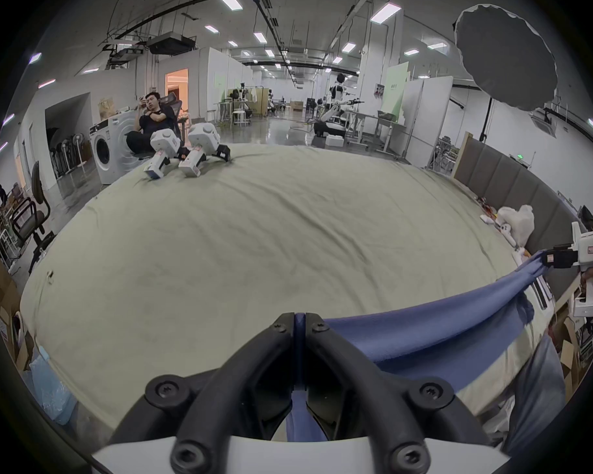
distance camera the spot at (246, 339)
a: 128 millimetres b: 197 millimetres c: 305 millimetres
b: 197 millimetres
distance camera the spot at (245, 341)
a: 54 millimetres b: 103 millimetres c: 195 millimetres
c: 195 millimetres
distance camera the spot at (411, 106)
a: 1219 millimetres b: 5336 millimetres c: 2550 millimetres d: 583 millimetres
c: 2550 millimetres
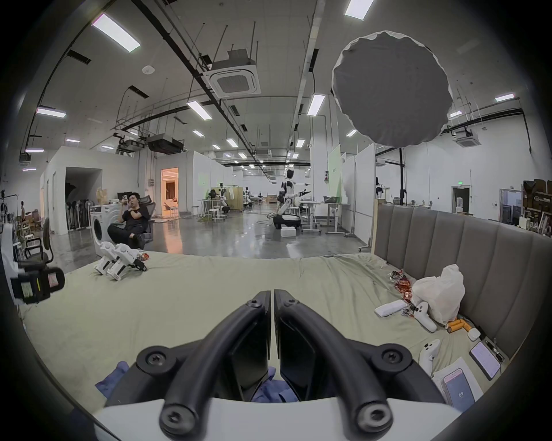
distance camera the spot at (278, 261)
a: 1865 millimetres b: 253 millimetres c: 959 millimetres d: 493 millimetres
c: 959 millimetres
distance camera the spot at (325, 243)
a: 775 millimetres b: 2986 millimetres c: 5861 millimetres d: 1521 millimetres
b: 2986 millimetres
distance camera the spot at (197, 103)
a: 1630 millimetres b: 3243 millimetres
b: 3243 millimetres
